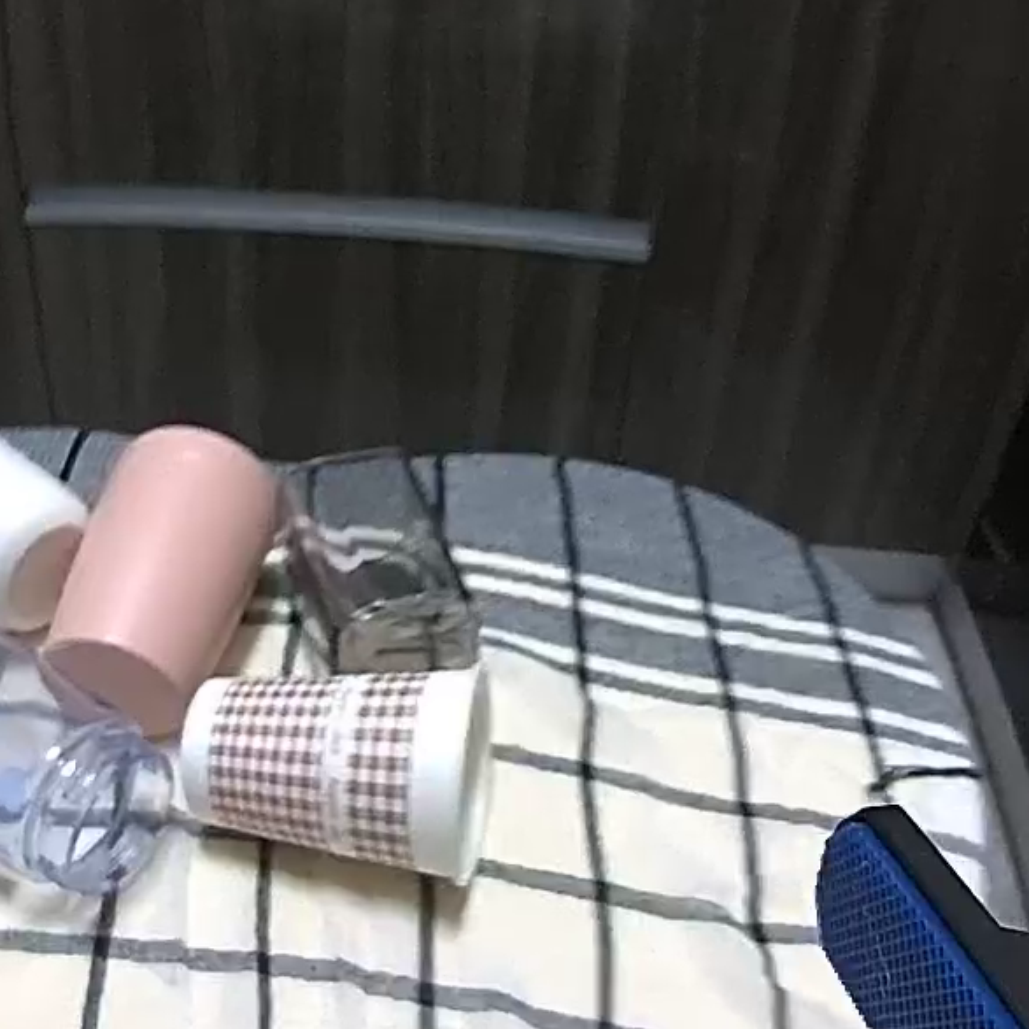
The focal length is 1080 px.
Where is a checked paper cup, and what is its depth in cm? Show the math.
Position in the image: (358, 763)
Opposite edges: (334, 677), (334, 852)
Size in the image = 852 - 677 = 175 px
True size: about 5.6 cm
Distance = focal length * true size / size in the image = 1080 * 5.6 / 175 = 34.6 cm
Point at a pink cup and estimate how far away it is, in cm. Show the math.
Position in the image: (183, 518)
Opposite edges: (81, 543), (243, 608)
Size in the image = sqrt((243 - 81)^2 + (608 - 543)^2) = 175 px
True size: about 6.6 cm
Distance = focal length * true size / size in the image = 1080 * 6.6 / 175 = 40.7 cm
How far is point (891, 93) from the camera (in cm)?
80.0
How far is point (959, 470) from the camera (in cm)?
100.6
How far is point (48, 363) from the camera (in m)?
1.083
